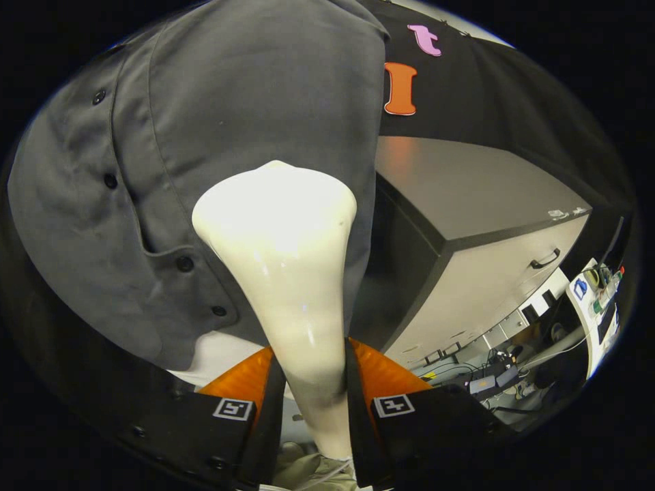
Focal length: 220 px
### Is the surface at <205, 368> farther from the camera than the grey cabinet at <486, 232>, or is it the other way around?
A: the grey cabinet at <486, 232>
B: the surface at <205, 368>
B

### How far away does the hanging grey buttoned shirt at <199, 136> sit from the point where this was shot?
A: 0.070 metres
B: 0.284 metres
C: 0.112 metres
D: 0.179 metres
C

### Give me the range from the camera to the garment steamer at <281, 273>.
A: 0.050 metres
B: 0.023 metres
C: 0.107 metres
C

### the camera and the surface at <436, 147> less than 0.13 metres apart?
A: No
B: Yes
A

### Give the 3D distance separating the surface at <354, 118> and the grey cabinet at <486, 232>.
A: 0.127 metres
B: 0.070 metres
A

